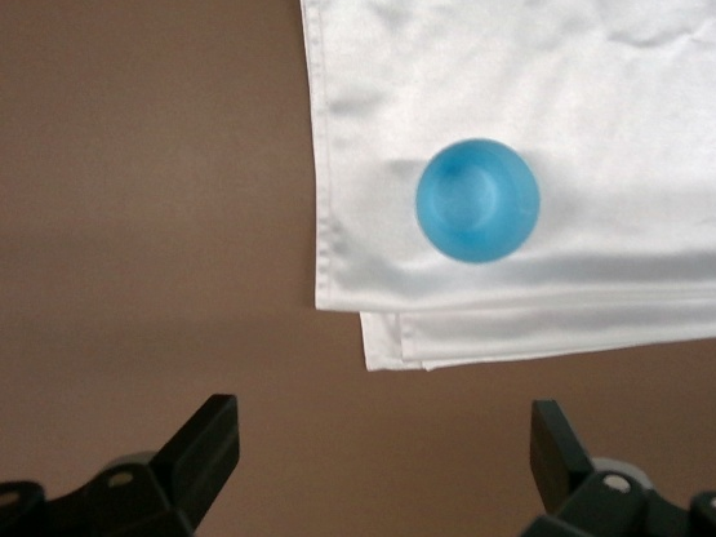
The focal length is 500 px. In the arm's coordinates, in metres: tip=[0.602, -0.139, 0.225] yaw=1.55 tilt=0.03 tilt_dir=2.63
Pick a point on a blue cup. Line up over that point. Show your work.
Blue cup: pixel (477, 195)
Where the gripper would land: (400, 296)
Error right in the image ≈ 0.058 m
Error up in the image ≈ 0.075 m
Image right, in the arm's axes = (cos(yaw), sin(yaw)) = (cos(1.55), sin(1.55)) = (0.021, 1.000)
Image up, in the arm's axes = (-sin(yaw), cos(yaw)) = (-1.000, 0.021)
Move = error right × image right + error up × image up = 0.058 × (0.021, 1.000) + 0.075 × (-1.000, 0.021) = (-0.074, 0.060) m
Target = tip + move = (0.602, -0.139) + (-0.074, 0.060) = (0.528, -0.079) m
Distance to move = √((-0.074)² + 0.060²) = 0.095 m
Lined up before the move (within 0.02 m)? 0.095 ≥ 0.02, so no
